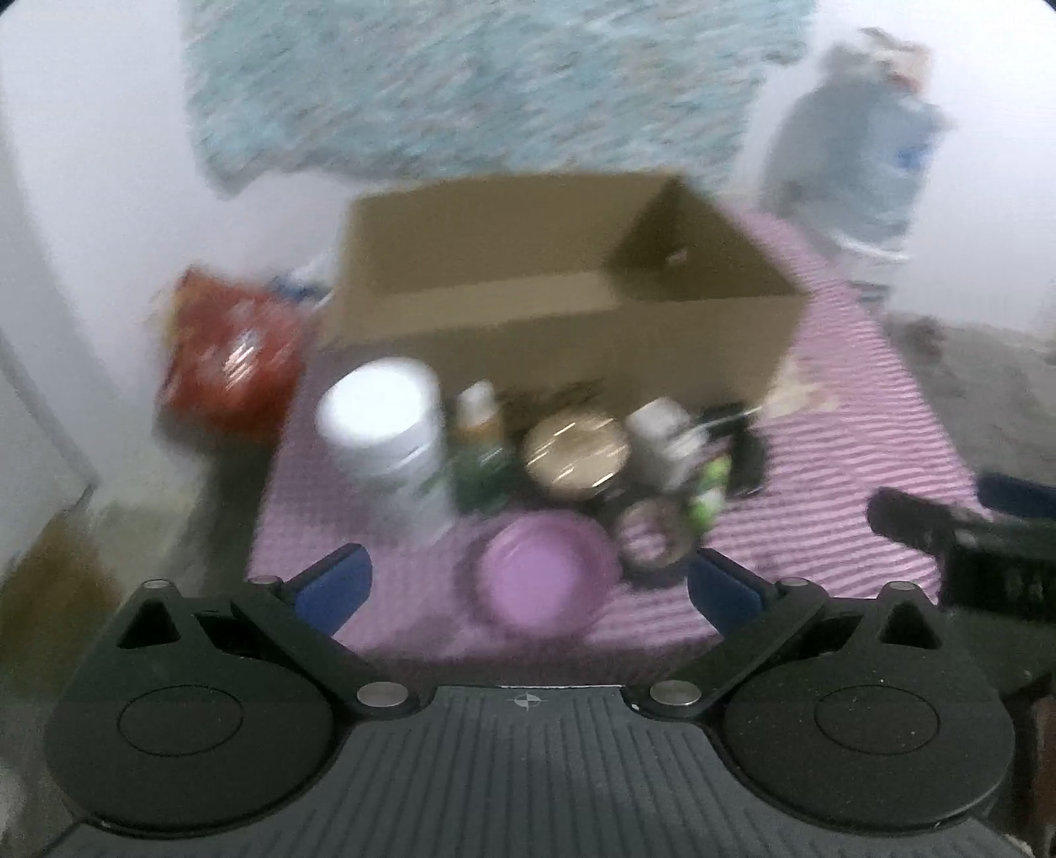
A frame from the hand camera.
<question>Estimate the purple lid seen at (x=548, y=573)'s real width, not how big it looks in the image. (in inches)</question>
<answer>2.6 in</answer>
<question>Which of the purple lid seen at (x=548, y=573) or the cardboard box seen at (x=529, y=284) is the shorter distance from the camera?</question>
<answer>the purple lid</answer>
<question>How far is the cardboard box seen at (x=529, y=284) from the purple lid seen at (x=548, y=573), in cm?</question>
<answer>29.5 cm</answer>
